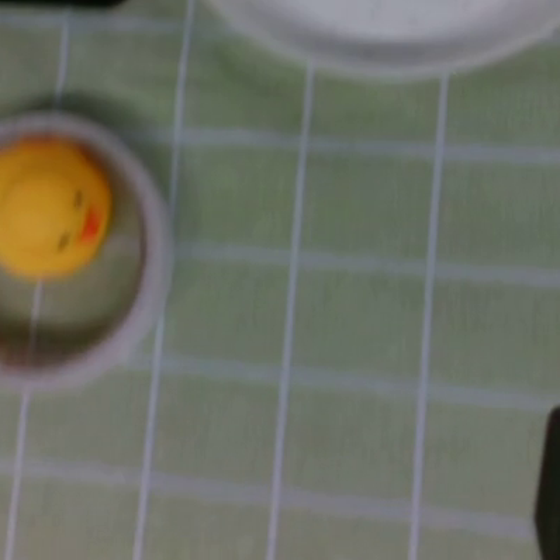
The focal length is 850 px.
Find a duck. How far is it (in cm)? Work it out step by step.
Position in the image: (37, 194)
Edge pixels: (38, 138), (38, 279)
Span in the image = 279 - 138 = 141 px
Real span ~ 5.0 cm
Distance = focal length * real span / span in the image = 850 * 5.0 / 141 = 30.1 cm
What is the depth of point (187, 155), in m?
0.315
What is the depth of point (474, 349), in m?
0.293
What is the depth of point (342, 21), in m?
0.312
